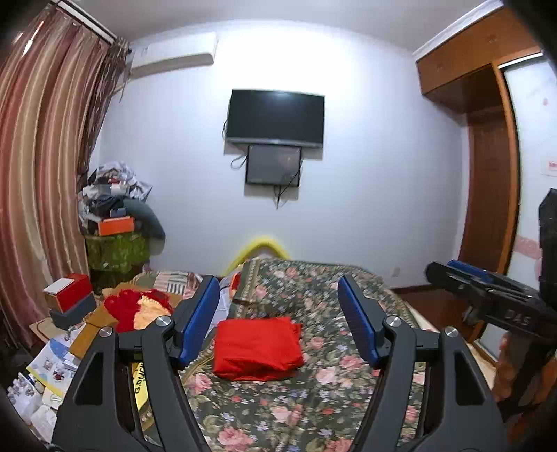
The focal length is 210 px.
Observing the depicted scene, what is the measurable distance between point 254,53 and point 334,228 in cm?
167.1

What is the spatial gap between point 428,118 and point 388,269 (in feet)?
5.229

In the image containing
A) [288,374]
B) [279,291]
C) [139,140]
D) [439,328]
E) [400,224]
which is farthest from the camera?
[400,224]

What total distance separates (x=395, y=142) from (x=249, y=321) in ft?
5.969

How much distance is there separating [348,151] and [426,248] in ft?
4.256

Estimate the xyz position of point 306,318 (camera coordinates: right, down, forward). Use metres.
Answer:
(0.103, 0.350, 0.734)

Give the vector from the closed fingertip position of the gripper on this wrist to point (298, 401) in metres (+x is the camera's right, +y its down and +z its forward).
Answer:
(0.043, 0.355, 0.216)

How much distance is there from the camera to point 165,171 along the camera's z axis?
1.533 metres

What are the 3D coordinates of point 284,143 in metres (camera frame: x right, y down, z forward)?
(0.042, -0.594, 1.487)

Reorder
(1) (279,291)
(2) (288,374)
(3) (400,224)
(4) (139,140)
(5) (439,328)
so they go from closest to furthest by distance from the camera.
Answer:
(2) (288,374)
(1) (279,291)
(5) (439,328)
(4) (139,140)
(3) (400,224)

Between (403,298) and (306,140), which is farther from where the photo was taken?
(403,298)

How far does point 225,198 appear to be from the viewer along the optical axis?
63.49 inches

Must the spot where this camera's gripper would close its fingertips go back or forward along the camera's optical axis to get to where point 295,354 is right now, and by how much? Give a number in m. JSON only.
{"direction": "forward", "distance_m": 0.339}

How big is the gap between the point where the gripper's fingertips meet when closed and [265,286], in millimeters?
686

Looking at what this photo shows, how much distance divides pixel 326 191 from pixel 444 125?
161.3 centimetres

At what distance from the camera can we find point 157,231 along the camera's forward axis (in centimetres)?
150.7

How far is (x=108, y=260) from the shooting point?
115.0 centimetres

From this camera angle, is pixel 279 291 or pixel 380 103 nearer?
pixel 279 291

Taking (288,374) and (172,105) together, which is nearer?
(288,374)

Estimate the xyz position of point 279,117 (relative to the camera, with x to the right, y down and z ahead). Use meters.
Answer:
(-0.001, -0.794, 1.448)

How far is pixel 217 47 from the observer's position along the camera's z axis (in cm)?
134.3

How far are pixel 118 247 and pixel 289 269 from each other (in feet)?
3.842

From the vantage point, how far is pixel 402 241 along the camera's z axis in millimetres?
1779

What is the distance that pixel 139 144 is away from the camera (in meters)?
1.463

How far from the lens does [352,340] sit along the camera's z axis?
0.524 metres

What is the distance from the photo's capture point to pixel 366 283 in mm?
867

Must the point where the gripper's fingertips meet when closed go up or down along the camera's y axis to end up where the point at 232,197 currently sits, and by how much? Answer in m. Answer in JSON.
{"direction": "up", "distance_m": 0.244}
